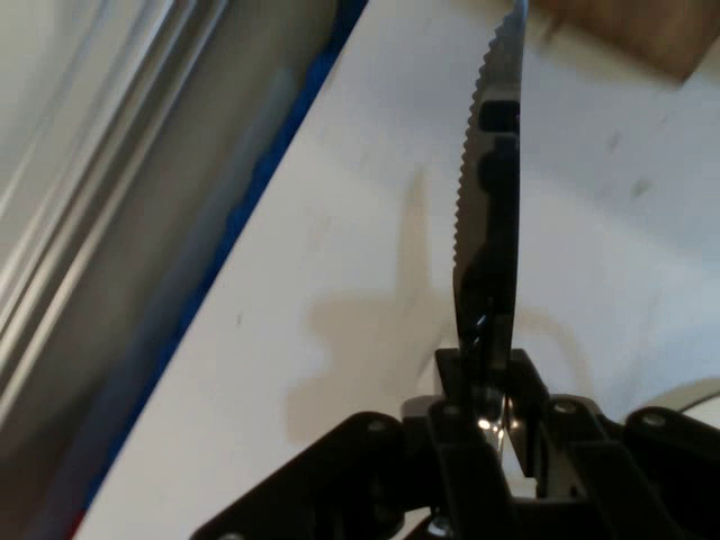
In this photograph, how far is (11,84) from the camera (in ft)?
1.529

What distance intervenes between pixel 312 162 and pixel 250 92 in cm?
8.6

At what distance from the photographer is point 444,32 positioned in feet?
1.271

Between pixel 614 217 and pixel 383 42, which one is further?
pixel 383 42

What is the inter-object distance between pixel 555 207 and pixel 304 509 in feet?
0.945

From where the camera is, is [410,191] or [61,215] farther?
[61,215]

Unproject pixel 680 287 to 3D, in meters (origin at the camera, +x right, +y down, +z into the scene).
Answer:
(0.159, 0.009, 0.343)

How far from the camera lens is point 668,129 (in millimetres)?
350

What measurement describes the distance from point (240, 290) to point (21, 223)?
0.545 feet

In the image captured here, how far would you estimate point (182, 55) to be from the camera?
0.439 meters

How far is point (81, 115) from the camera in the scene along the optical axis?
1.474 feet

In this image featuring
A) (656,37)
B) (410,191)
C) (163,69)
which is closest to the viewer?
(656,37)

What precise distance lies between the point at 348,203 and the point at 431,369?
0.349ft

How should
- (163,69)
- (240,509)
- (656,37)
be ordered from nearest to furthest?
(240,509) → (656,37) → (163,69)

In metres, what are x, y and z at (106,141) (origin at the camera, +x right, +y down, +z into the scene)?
(-0.167, -0.084, 0.451)

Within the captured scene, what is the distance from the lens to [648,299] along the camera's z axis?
0.346m

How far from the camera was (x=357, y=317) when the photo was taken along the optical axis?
0.387m

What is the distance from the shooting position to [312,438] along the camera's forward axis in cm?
38.8

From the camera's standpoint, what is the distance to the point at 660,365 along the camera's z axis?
34.2cm

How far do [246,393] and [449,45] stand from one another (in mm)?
232

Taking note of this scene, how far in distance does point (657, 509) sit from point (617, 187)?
285 mm

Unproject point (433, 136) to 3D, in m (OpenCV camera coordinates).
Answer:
(0.041, -0.075, 0.383)

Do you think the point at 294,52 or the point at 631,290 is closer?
the point at 631,290
